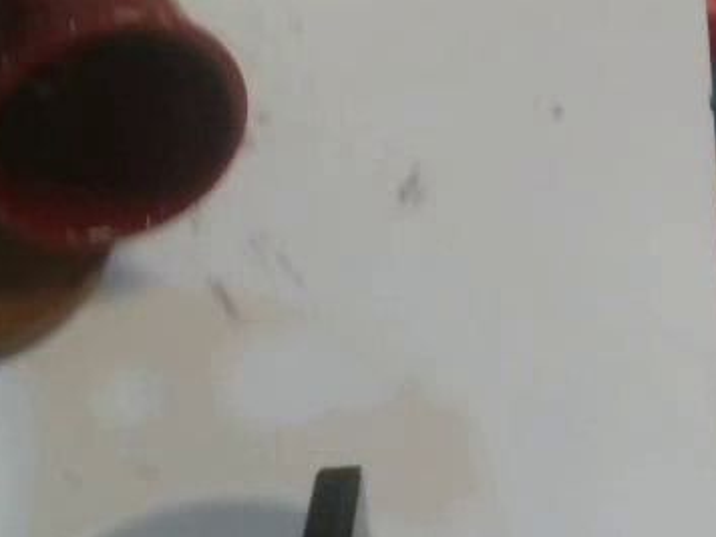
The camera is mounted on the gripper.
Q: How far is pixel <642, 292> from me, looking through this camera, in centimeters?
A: 55.7
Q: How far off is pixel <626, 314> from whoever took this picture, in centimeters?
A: 54.6
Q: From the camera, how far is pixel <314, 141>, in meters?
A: 0.577
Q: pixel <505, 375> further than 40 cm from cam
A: Yes
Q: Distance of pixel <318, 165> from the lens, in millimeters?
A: 567
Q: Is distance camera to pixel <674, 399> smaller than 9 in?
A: No
